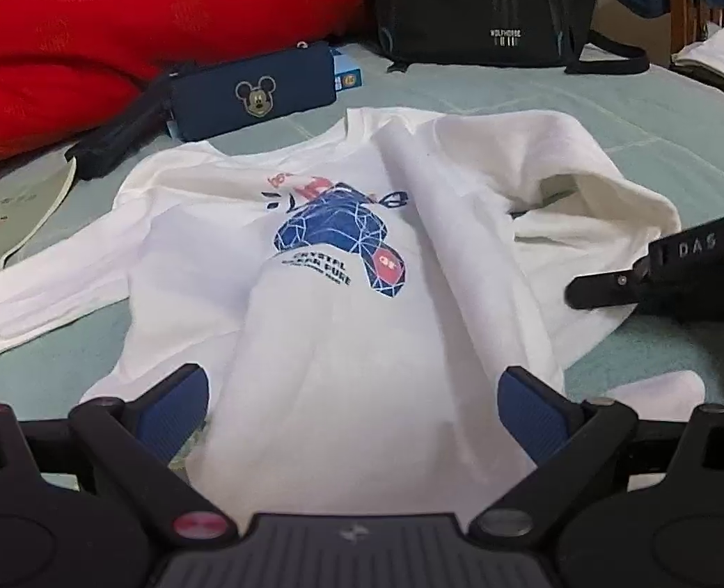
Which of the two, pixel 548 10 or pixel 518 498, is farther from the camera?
pixel 548 10

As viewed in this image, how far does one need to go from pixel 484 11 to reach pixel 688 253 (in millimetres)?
576

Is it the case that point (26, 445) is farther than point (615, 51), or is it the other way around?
point (615, 51)

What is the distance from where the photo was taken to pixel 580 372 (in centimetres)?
24.5

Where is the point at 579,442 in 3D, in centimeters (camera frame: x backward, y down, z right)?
(-8.3, 2.7, 3.8)

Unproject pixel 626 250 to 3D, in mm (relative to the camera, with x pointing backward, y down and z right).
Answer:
(-288, -24, 162)

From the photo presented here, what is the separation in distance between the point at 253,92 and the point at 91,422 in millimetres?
546

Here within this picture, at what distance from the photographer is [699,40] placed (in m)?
1.038

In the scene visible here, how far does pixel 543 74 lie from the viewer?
0.629m

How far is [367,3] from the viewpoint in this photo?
753 mm

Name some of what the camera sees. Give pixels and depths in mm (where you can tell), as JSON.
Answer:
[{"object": "red quilt", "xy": [11, 73], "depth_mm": 549}, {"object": "white long-sleeved shirt", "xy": [331, 268]}, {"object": "pale green bed", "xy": [672, 129], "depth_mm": 465}]

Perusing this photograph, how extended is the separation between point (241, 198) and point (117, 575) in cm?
36.9

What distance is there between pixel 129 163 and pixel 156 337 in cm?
38.3

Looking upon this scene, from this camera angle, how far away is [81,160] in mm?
513

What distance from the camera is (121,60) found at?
1.968 ft

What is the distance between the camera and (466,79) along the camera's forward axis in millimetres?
622

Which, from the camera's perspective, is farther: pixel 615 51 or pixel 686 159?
pixel 615 51

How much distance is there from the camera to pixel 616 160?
0.417 m
